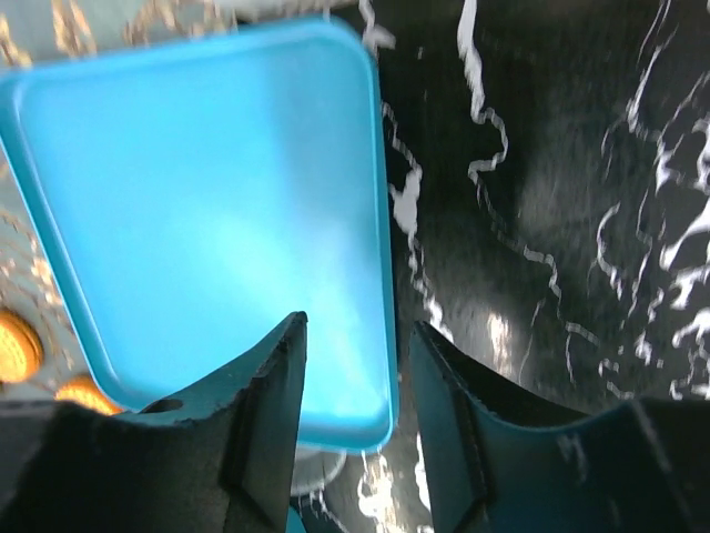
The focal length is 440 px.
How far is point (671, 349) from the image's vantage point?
0.191 m

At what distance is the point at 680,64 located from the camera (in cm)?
15.7

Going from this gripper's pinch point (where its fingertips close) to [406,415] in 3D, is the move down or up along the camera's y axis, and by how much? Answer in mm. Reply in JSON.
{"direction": "down", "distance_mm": 59}

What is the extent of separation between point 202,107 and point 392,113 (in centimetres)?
8.5

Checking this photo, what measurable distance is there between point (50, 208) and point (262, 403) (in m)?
0.212

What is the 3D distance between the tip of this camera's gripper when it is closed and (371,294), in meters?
0.062

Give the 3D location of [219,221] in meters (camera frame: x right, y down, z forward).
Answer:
(-0.069, -0.025, 0.215)

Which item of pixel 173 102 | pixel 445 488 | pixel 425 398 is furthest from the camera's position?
pixel 173 102

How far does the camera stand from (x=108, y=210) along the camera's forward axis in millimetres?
225

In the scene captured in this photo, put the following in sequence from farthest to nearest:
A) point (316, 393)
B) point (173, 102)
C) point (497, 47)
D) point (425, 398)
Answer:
point (316, 393)
point (173, 102)
point (497, 47)
point (425, 398)

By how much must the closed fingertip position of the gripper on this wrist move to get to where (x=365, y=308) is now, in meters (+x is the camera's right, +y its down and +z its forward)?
(0.005, -0.001, 0.064)

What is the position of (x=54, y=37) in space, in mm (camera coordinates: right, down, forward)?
(-142, -109, 201)

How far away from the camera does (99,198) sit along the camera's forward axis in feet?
0.734

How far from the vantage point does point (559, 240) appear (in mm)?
187

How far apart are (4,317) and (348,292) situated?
217 millimetres

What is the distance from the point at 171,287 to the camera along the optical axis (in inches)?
9.21

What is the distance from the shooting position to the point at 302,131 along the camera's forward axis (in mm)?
189

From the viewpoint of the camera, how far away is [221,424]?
0.214ft

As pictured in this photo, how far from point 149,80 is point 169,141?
28mm

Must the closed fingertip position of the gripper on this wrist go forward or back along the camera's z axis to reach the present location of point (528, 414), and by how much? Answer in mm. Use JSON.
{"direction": "back", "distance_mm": 79}

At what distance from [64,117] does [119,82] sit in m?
0.037

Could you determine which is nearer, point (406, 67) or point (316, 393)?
point (406, 67)

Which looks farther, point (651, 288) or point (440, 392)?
point (651, 288)

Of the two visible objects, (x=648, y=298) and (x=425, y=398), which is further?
(x=648, y=298)

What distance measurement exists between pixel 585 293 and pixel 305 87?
151 mm

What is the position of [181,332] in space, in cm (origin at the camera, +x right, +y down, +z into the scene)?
(-10.0, 3.4, 24.3)

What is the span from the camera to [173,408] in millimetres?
75
